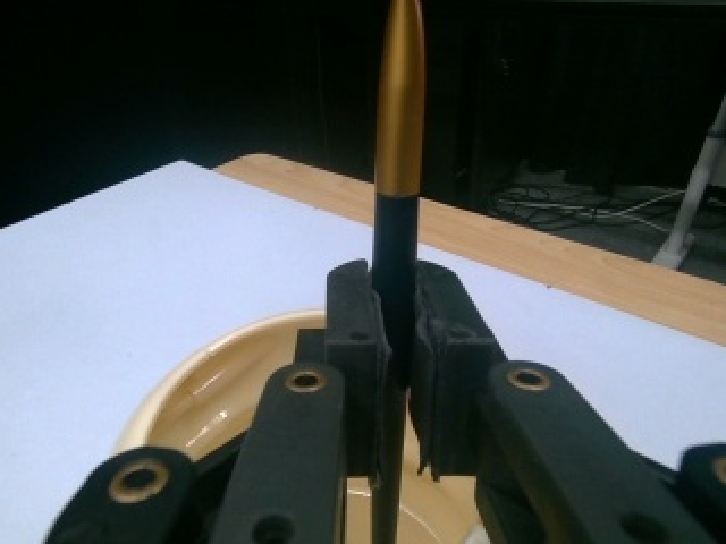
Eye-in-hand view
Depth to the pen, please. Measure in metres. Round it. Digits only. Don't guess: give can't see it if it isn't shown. 0.09
